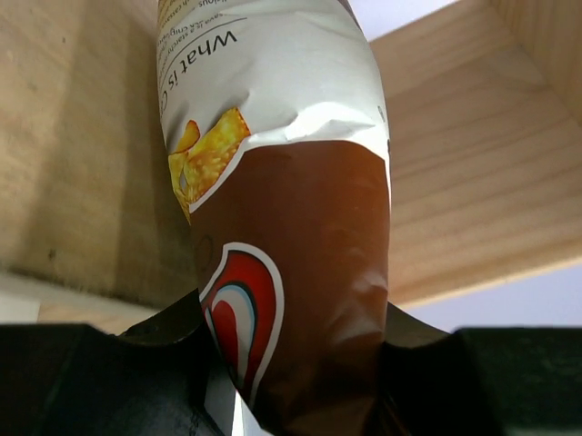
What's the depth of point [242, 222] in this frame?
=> 0.086 m
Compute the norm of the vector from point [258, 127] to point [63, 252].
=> 0.073 m
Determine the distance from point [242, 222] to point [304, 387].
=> 0.040 m
